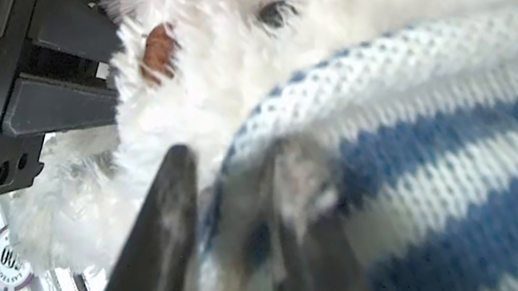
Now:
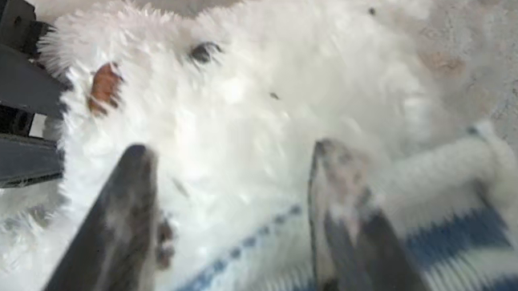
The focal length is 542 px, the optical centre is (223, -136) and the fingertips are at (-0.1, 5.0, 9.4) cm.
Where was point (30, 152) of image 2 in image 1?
[91, 102]
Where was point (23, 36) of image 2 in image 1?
out of view
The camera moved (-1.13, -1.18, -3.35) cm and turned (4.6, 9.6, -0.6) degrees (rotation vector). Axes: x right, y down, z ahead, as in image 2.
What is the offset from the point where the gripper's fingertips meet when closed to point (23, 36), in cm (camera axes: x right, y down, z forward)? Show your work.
In image 1: out of view, so can't triangulate
Depth by eye ~ 27.4 cm
Right of the camera ~ -10.0 cm
Down from the camera ~ 8.1 cm
From the fingertips = (right, down, depth) - fingertips = (-10.0, 8.1, 27.4) - (-0.1, 5.0, 9.4) = (-9.9, 3.1, 18.0) cm
Between the fingers? no
